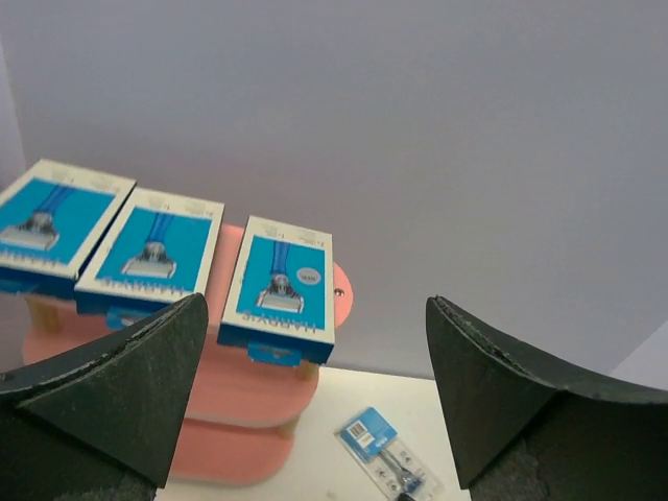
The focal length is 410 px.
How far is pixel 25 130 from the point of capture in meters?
0.531

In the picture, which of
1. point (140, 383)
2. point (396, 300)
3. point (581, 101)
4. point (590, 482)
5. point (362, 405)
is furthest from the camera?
point (362, 405)

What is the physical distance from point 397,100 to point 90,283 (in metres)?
0.413

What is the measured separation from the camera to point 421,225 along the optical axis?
0.661 m

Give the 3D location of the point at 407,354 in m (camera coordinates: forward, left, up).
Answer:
(0.869, -0.160, -0.210)

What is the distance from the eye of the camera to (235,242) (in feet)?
1.746

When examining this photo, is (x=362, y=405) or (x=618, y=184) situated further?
(x=362, y=405)

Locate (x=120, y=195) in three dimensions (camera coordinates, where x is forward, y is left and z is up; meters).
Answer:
(0.482, 0.250, 0.070)

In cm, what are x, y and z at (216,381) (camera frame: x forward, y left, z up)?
(55.4, 15.6, -17.1)

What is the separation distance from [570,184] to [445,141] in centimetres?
22.1

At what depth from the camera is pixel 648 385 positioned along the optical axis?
2.859ft

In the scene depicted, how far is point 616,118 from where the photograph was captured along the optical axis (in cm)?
56.2

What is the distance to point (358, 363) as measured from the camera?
0.881m

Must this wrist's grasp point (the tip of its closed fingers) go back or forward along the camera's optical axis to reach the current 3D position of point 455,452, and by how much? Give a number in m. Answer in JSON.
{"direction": "back", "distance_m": 0.034}

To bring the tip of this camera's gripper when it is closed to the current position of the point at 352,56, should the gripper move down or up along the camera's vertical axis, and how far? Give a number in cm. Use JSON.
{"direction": "up", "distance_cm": 25.8}

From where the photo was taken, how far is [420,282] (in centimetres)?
74.1

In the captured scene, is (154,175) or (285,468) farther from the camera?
(285,468)

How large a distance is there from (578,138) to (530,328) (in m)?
0.414

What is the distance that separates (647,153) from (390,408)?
623 mm

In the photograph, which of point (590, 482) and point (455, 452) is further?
point (455, 452)

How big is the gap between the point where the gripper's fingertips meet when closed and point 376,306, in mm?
636

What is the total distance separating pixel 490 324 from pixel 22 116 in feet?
2.749

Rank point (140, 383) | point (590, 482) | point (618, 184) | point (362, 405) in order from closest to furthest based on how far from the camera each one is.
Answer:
point (590, 482), point (140, 383), point (618, 184), point (362, 405)

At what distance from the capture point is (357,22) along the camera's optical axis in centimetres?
47.4

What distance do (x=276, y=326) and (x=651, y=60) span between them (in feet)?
1.868

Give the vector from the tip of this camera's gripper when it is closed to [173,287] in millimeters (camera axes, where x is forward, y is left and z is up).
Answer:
(244, 147, -14)

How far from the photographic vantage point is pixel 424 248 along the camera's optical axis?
27.24 inches
